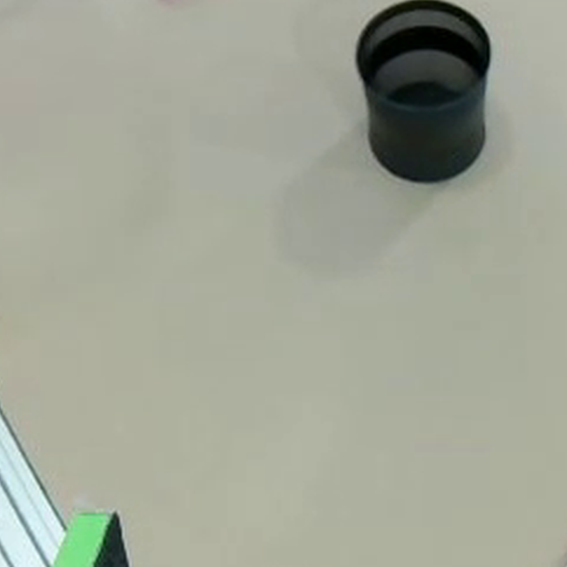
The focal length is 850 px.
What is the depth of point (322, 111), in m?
0.61
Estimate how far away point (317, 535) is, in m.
0.51
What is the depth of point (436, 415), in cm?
53.0
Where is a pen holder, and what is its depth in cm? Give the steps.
Location: (425, 52)
Opposite edges: (424, 1), (424, 181)
Size in pixels = 181 - 1 = 180 px
True size ~ 12.1 cm
Distance from the camera = focal length * true size / size in pixels = 850 * 12.1 / 180 = 57.1 cm
